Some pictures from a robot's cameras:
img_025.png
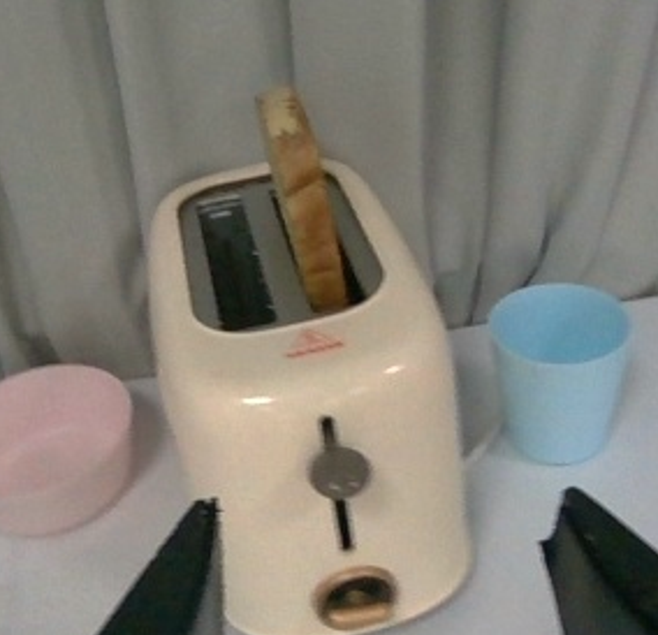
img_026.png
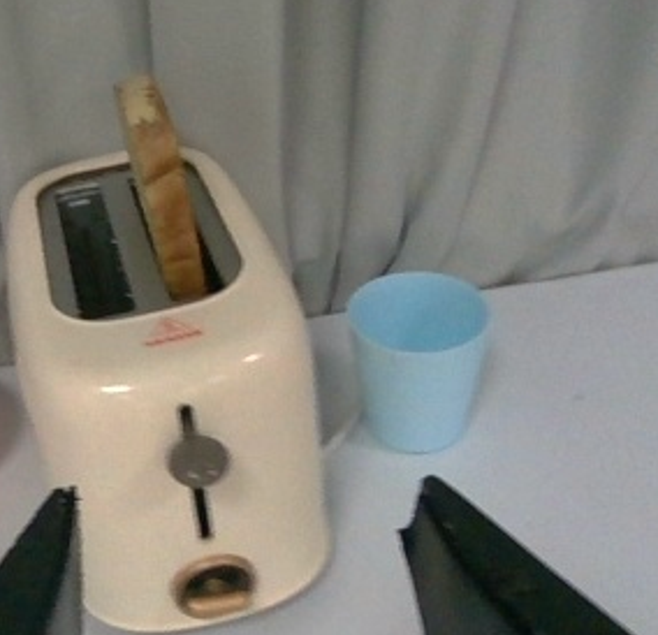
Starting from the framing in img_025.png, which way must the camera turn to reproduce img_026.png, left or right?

Right

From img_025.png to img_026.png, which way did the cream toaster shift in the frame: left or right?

Left

